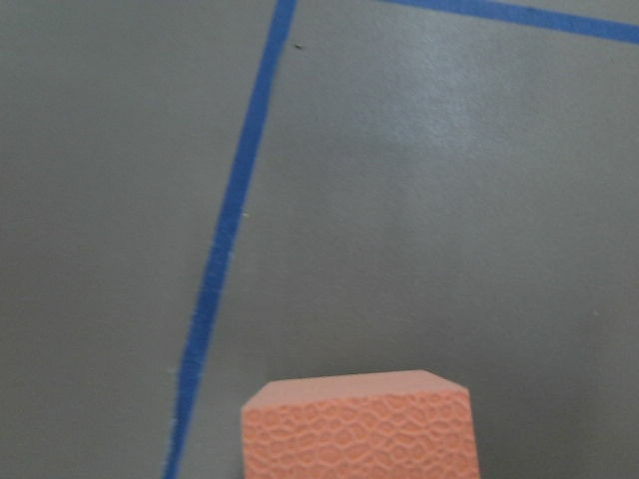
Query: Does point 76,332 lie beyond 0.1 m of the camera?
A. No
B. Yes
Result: B
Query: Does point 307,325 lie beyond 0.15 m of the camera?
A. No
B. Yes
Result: B
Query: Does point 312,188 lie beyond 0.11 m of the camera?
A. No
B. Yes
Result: B
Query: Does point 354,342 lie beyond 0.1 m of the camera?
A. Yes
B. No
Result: A
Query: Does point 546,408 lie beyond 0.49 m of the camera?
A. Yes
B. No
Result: B
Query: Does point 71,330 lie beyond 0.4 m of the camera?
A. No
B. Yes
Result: A
